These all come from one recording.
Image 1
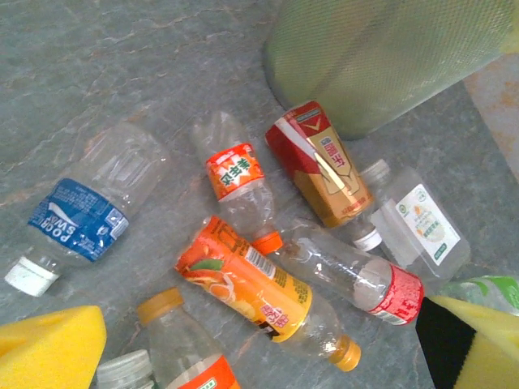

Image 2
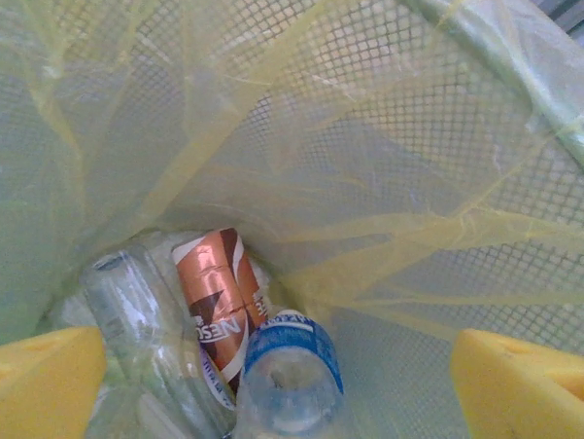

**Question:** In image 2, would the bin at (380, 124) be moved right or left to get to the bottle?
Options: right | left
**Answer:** left

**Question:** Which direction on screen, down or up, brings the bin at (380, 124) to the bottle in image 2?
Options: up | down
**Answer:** down

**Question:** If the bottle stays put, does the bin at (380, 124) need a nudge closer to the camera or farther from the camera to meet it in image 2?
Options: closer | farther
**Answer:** farther

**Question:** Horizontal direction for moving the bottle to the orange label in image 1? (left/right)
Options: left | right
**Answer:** right

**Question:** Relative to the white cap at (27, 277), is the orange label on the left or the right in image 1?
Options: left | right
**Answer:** right

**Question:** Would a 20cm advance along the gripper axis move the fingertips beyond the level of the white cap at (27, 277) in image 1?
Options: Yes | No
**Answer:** Yes

